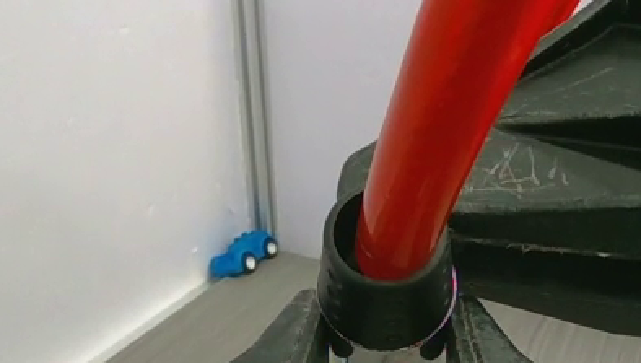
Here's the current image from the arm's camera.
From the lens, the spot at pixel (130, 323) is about 83.9 cm away.
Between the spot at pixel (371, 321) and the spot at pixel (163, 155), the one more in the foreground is the spot at pixel (371, 321).
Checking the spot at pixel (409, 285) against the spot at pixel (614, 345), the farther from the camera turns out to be the spot at pixel (614, 345).
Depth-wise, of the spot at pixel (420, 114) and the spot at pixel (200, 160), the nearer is the spot at pixel (420, 114).
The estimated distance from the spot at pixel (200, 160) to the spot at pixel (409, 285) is 83.1 cm.
